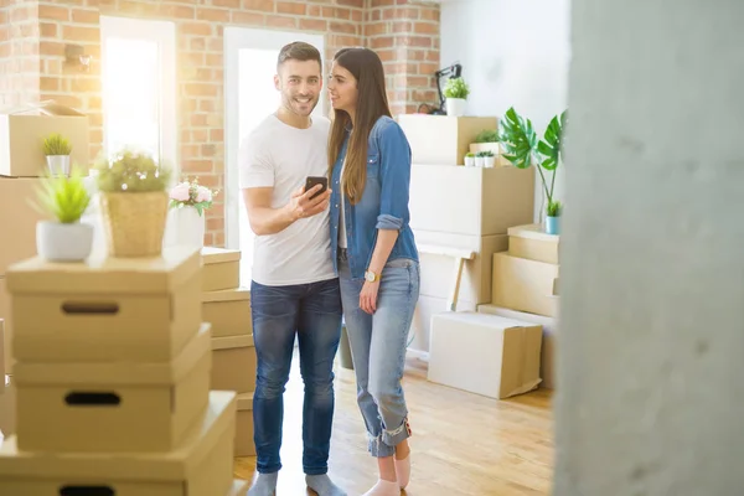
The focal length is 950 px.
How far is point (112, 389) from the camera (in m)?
1.887
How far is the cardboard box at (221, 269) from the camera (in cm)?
362.9
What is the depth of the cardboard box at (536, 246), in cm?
505.1
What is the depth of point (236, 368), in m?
3.619
